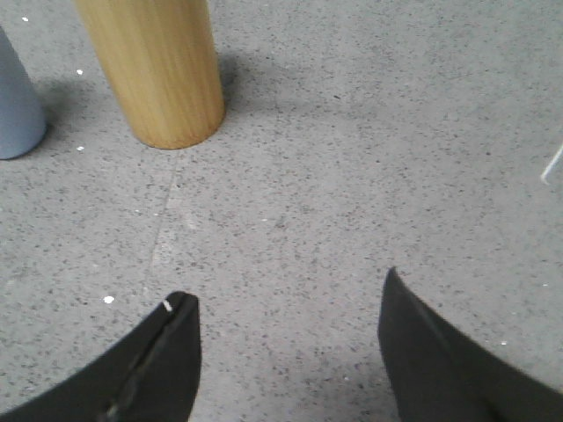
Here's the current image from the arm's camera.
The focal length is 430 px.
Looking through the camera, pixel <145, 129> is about 32.8 cm away.
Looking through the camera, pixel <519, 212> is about 30.1 cm away.
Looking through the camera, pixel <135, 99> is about 30.0 cm away.
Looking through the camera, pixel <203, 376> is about 25.0 cm away.
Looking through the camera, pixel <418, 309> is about 9.6 cm away.
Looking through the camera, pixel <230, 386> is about 24.6 cm away.
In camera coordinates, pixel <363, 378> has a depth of 24.6 cm.
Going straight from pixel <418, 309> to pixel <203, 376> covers 18.7 cm.
